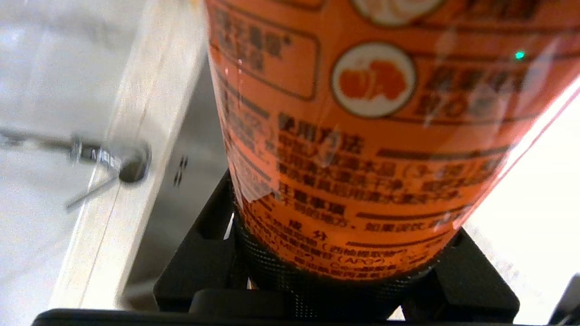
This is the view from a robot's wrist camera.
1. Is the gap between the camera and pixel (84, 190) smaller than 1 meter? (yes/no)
Yes
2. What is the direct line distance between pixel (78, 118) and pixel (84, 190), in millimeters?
I'd say 128 millimeters.
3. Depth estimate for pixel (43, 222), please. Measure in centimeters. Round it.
About 47 centimeters from the camera.
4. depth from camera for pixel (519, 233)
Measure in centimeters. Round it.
Somewhere near 25 centimeters.
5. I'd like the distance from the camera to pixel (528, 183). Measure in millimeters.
Looks like 253 millimeters.
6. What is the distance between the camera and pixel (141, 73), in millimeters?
It's 486 millimeters away.
